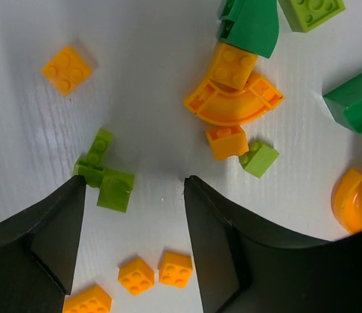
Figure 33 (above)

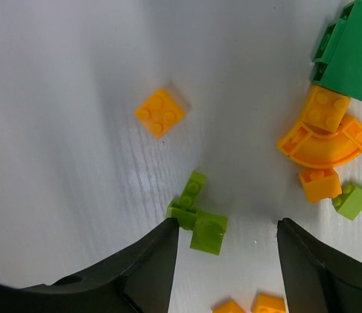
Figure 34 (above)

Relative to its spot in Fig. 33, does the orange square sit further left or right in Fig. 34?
Right

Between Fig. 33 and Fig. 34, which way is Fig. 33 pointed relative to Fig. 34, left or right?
Right

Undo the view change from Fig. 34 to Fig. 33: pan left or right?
Left

